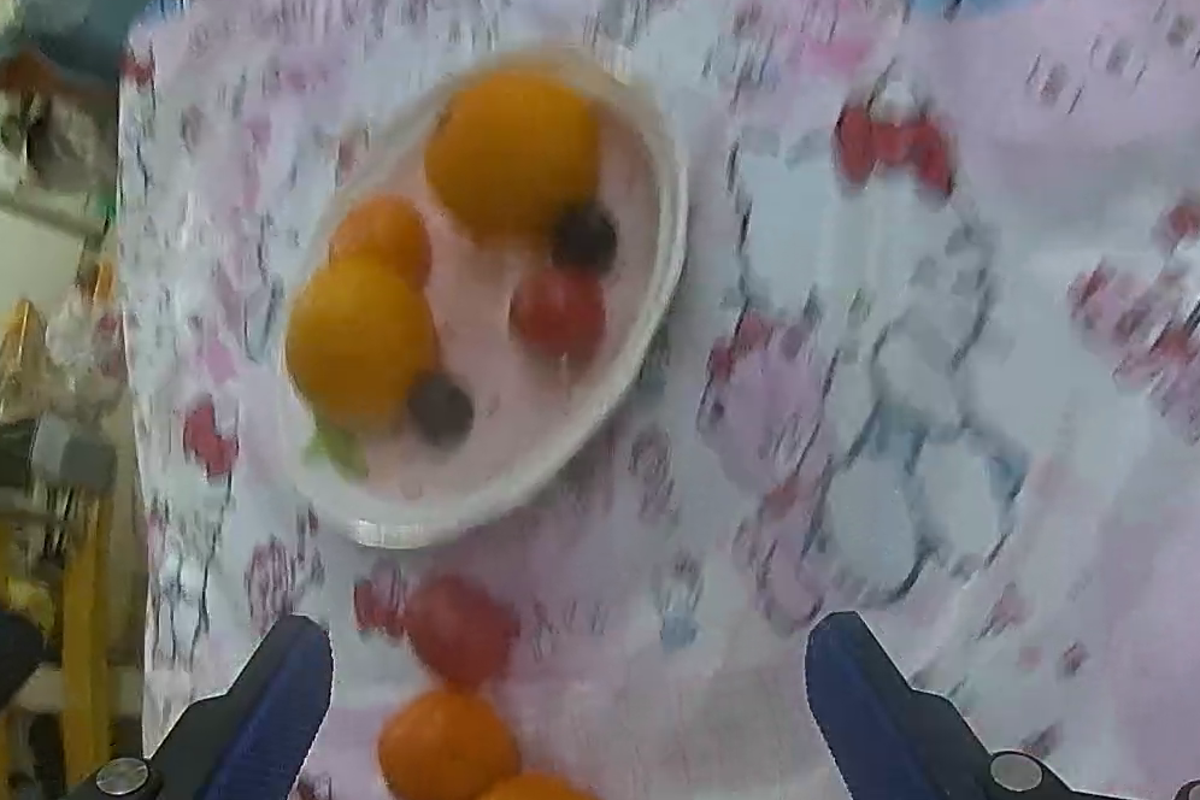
Between the red tomato seen at [460, 630] and the white plate seen at [359, 511], the one closer to the camera is the red tomato.
The width of the red tomato seen at [460, 630] is 0.039 m.
The Hello Kitty cloth seen at [1082, 16] sits 0.149 m from the camera.
